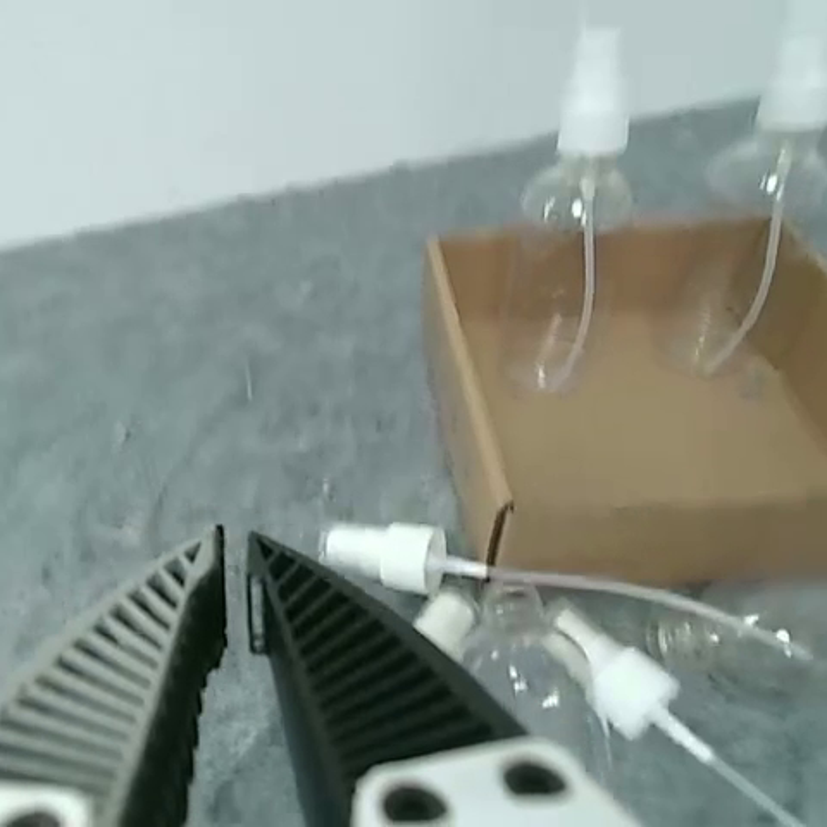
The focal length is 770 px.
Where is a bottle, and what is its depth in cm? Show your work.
Position in the image: (576, 198)
Endpoints: (520, 387), (619, 66)
Apparent size = sqrt((619 - 520)^2 + (387 - 66)^2) = 336 px
Physical size ≈ 12.0 cm
Distance from the camera = focal length * physical size / apparent size = 770 * 12.0 / 336 = 27.5 cm
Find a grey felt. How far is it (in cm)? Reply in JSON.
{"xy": [181, 374], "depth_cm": 33.1}
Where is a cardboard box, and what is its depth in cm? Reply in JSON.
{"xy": [648, 474], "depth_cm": 28.2}
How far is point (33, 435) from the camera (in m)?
0.31
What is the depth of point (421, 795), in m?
0.07
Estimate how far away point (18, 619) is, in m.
0.26
